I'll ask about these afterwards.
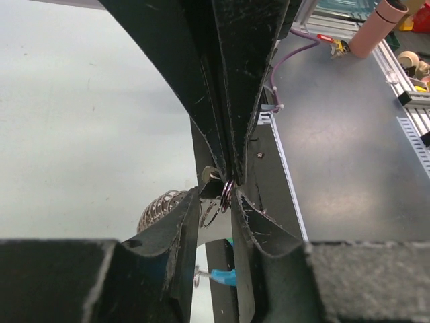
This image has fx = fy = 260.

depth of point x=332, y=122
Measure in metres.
0.558
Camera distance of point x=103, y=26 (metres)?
0.534
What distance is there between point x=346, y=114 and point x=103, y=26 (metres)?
0.552
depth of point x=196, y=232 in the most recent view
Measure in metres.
0.132
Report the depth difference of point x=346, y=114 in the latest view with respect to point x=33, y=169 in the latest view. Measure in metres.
0.214
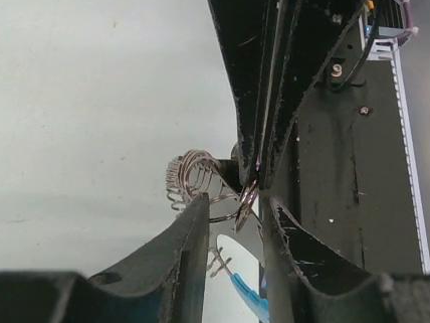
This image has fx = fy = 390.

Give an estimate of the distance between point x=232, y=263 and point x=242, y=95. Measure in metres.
0.264
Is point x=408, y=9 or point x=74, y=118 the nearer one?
point x=74, y=118
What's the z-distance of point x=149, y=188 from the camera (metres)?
0.384
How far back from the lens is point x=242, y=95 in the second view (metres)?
0.125
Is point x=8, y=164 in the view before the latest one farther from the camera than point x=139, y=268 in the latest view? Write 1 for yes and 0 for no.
1
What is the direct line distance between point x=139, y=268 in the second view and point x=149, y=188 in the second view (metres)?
0.305
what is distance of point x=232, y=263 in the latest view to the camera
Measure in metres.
0.363
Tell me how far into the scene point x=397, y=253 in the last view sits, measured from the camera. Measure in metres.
0.367
